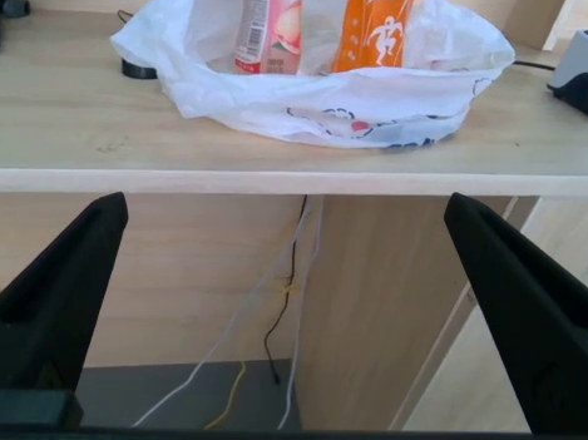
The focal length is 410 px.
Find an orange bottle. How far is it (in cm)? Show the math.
Position in the image: (380, 6)
Edges: (344, 23), (404, 36)
Size in the image = √((404 − 344)² + (36 − 23)²) = 61 px
Actual size ≈ 5.4 cm
Depth = focal length × actual size ÷ size in the image = 410 × 5.4 ÷ 61 = 36.3 cm
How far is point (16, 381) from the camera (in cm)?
6.8
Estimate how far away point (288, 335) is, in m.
1.141
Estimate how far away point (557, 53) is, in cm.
64.7
